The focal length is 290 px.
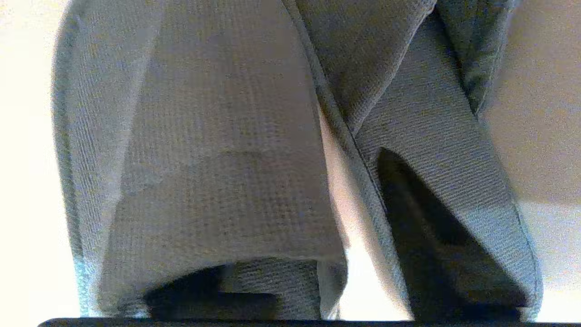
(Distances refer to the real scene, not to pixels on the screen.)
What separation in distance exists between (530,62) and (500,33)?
2.5 centimetres

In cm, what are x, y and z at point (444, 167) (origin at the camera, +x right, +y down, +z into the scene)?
(7.3, 0.1, 13.9)

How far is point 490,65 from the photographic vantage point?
14.6 cm

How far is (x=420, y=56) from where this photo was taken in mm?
155

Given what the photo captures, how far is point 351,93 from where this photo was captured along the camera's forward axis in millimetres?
124

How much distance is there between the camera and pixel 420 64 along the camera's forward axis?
0.154 m

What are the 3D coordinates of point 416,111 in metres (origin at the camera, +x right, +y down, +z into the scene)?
(0.062, -0.027, 0.145)

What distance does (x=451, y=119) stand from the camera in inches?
5.94

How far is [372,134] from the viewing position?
13.2 centimetres

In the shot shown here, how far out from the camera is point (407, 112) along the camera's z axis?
0.470 feet

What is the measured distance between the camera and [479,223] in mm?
137

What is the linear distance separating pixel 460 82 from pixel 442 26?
1.29 inches

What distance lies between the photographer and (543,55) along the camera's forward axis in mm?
140

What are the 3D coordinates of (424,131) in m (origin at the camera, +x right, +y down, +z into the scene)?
(0.065, -0.016, 0.142)
